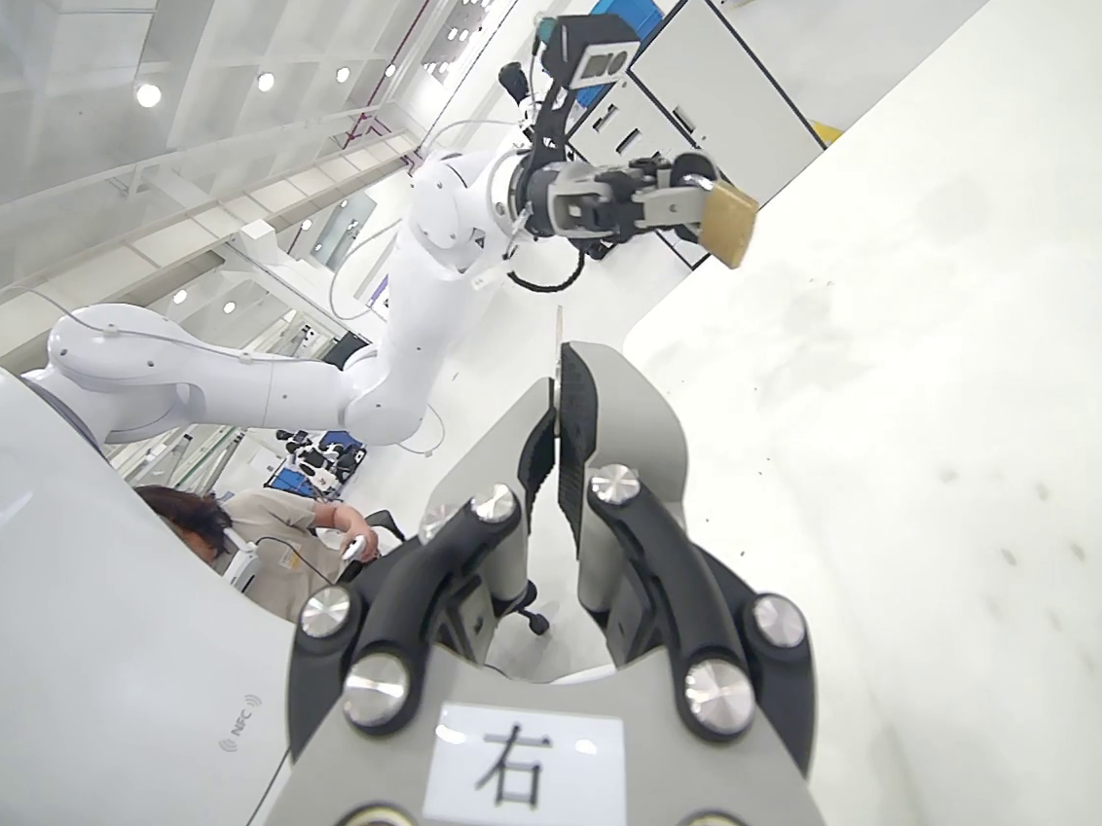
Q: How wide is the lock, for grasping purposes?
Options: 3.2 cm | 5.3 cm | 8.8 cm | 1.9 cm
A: 3.2 cm
